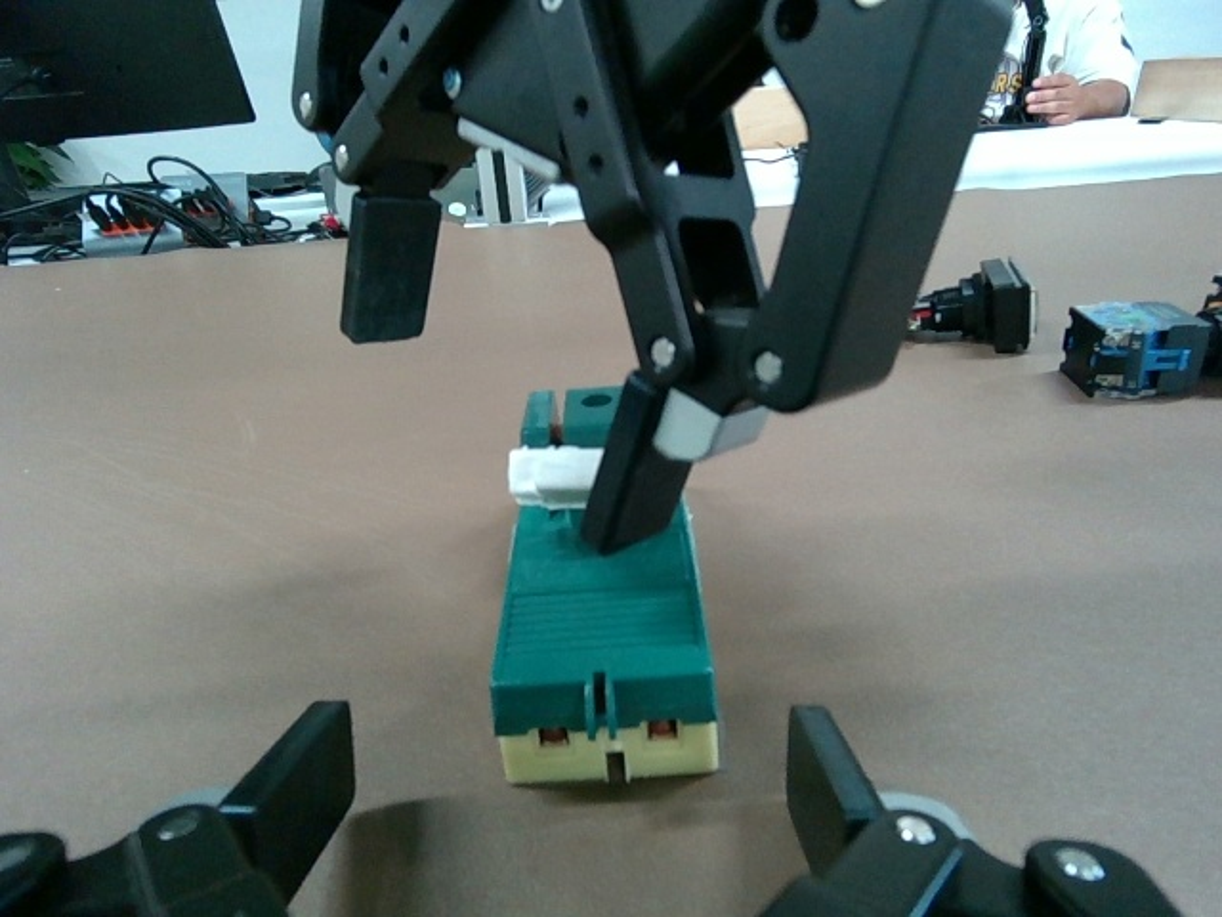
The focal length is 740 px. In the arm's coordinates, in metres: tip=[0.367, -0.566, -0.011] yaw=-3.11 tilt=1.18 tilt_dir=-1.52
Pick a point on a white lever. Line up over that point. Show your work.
White lever: pixel (560, 474)
Where the gripper would land: (570, 746)
Error right in the picture ≈ 0.001 m
Error up in the picture ≈ 0.029 m
Picture right, in the arm's axes = (cos(yaw), sin(yaw)) = (cos(-3.11), sin(-3.11)) = (-1.000, -0.032)
Picture up, in the arm's axes = (-sin(yaw), cos(yaw)) = (0.032, -1.000)
Move = error right × picture right + error up × picture up = 0.001 × (-1.000, -0.032) + 0.029 × (0.032, -1.000) = (0.000, -0.029) m
New position = tip + move = (0.367, -0.566) + (0.000, -0.029) = (0.367, -0.595) m
Length of the move = √(0.000² + (-0.029)²) = 0.029 m
Lined up to begin with (within 0.02 m)? 0.029 ≥ 0.02, so no
